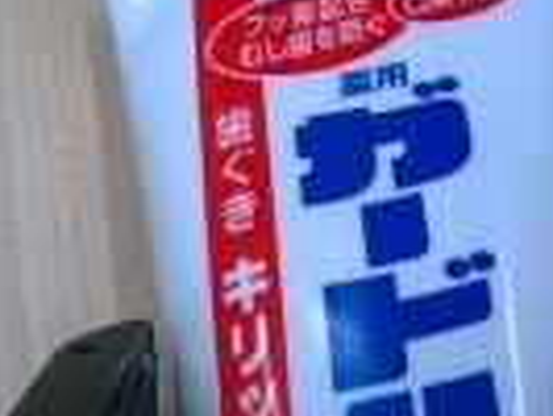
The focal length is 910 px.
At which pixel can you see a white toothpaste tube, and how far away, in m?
(367, 172), 0.099 m

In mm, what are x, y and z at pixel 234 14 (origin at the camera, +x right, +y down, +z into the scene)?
(-5, -23, 112)

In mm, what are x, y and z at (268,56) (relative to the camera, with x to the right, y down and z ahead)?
(-1, -17, 108)

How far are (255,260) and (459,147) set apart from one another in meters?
0.026

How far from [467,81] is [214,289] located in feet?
0.123

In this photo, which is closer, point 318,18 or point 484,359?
point 484,359

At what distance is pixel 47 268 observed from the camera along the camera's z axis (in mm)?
119

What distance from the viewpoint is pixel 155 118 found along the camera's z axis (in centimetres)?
10.9

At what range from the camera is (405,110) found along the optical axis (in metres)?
0.103

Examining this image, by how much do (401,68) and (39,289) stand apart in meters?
0.054

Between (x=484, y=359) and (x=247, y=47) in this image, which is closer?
(x=484, y=359)

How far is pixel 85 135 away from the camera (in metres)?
0.125

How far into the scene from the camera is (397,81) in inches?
4.12

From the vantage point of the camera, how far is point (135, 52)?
114mm

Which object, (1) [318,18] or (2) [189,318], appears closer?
(2) [189,318]

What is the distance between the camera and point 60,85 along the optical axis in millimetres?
128

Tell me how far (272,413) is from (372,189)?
2.7 centimetres

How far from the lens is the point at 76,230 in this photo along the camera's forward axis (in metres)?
0.121
